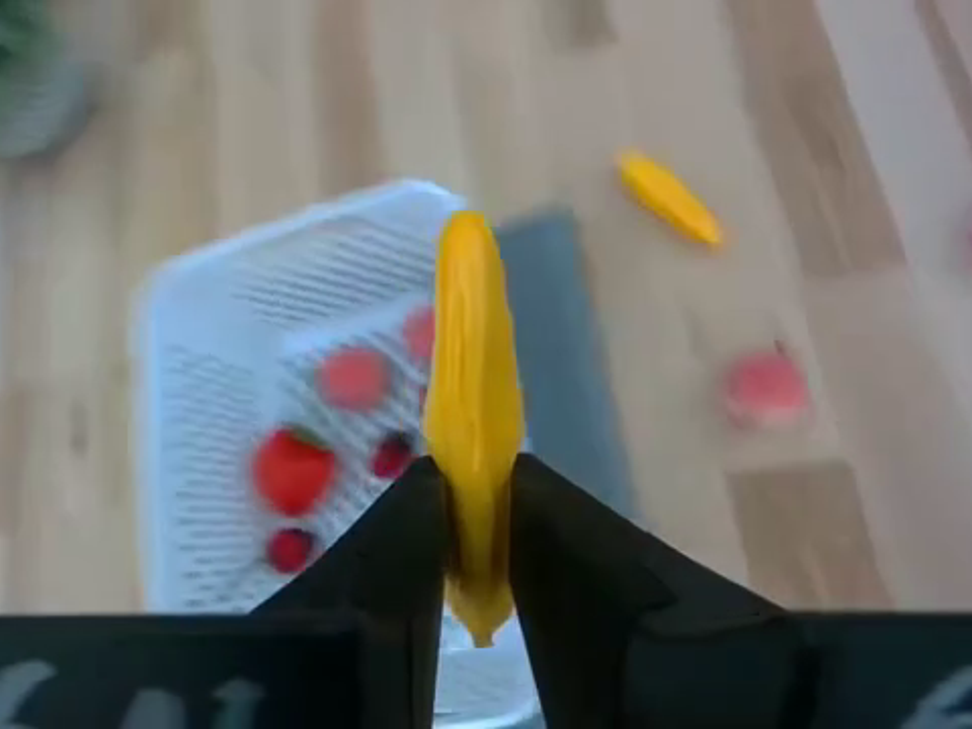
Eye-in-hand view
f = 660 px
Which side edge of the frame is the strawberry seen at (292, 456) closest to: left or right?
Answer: Left
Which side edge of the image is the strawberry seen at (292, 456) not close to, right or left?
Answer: Right
